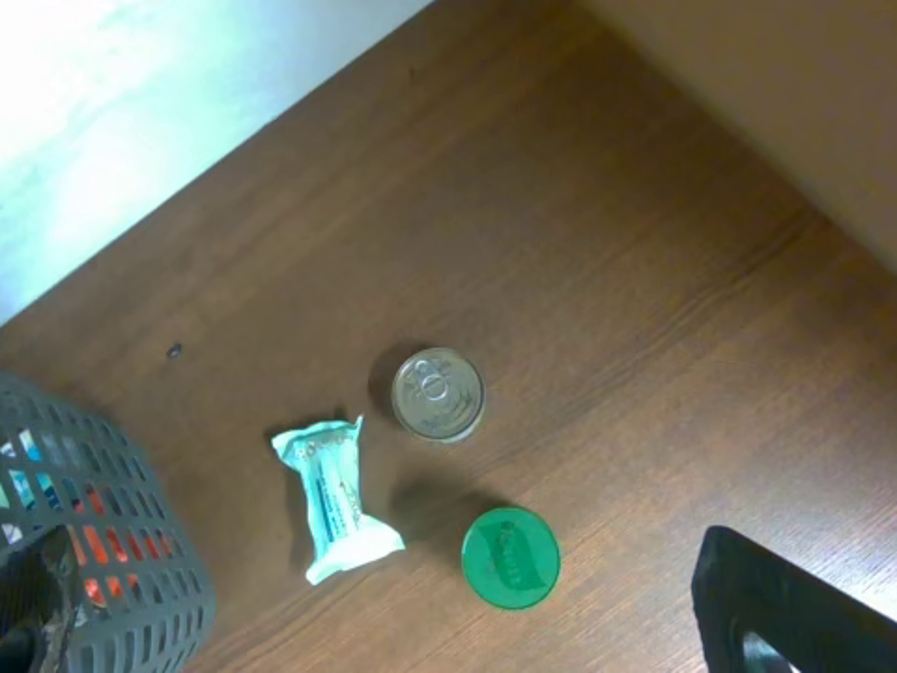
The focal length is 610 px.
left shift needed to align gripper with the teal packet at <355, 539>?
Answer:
Yes.
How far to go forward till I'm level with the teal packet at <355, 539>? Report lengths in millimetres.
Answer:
279 millimetres.
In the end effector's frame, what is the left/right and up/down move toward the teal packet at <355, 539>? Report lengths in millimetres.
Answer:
28 millimetres left, 258 millimetres down.
